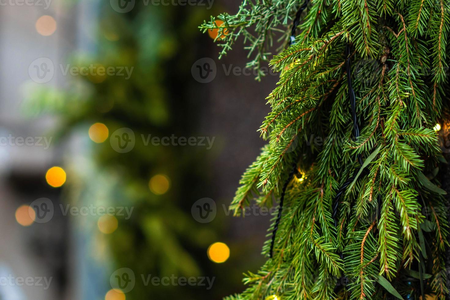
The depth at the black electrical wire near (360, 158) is four hundred seventy-four millimetres.
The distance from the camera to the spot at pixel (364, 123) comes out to four hundred eighty-nine millimetres.
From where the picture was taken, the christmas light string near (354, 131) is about four hundred eighty-three millimetres away.
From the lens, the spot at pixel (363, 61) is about four hundred eighty-four millimetres away.
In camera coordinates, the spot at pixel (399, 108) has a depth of four hundred sixty millimetres.
